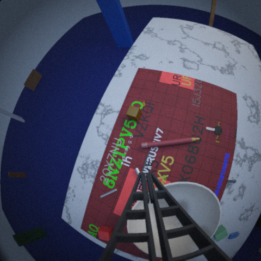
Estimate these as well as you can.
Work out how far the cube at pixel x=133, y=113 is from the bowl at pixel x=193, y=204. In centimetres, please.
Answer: roughly 26.6 cm
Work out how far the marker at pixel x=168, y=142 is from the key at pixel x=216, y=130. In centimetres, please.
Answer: roughly 13.2 cm
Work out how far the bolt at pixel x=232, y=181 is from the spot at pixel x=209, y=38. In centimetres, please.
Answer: roughly 57.4 cm
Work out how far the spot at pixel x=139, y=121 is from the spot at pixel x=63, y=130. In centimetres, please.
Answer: roughly 145.6 cm
